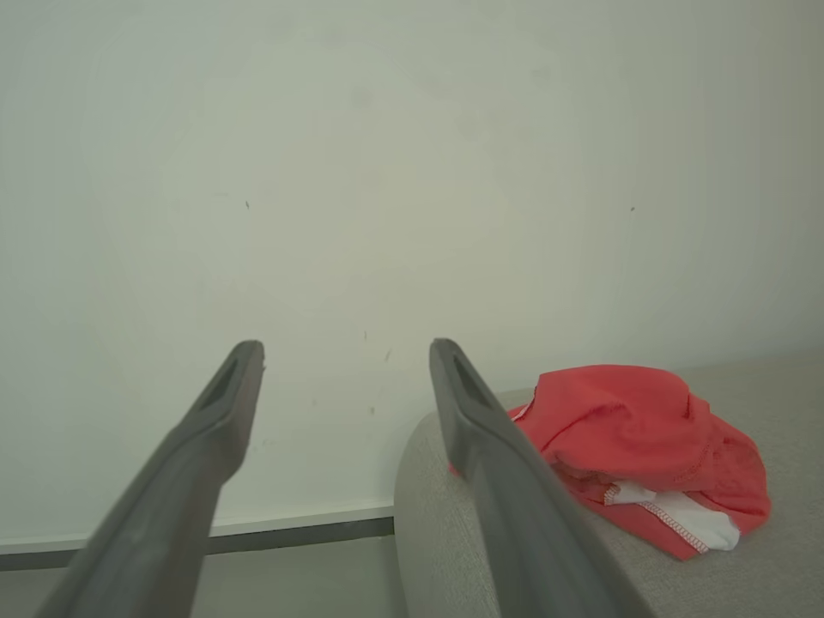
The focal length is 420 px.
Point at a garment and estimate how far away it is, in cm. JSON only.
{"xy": [653, 462], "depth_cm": 27.7}
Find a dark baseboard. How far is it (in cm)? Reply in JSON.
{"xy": [348, 530], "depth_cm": 74.1}
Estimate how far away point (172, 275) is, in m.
0.591
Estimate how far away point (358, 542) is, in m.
0.747
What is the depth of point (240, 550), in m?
0.744
